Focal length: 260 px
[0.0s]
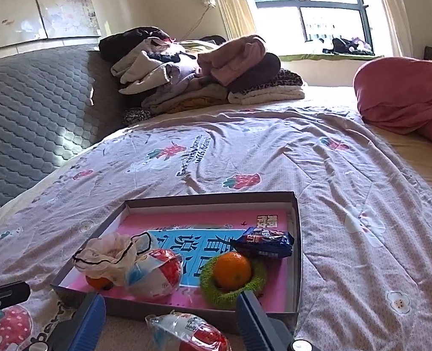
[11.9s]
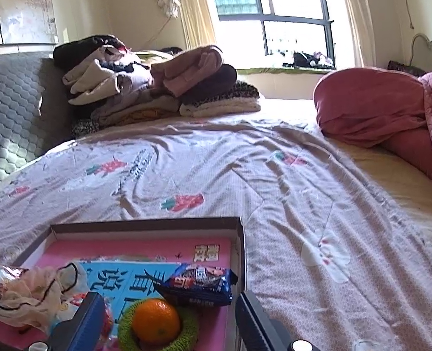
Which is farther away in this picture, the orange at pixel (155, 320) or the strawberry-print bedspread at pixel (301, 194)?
strawberry-print bedspread
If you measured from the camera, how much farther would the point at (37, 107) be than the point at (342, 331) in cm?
86.4
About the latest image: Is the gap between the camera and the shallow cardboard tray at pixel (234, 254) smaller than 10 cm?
No.
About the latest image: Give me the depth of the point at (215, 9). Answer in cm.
227.5
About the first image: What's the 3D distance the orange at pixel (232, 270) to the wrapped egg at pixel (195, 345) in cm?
10.4
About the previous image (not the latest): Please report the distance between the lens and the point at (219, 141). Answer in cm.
74.1
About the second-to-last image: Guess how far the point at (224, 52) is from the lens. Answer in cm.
123.1
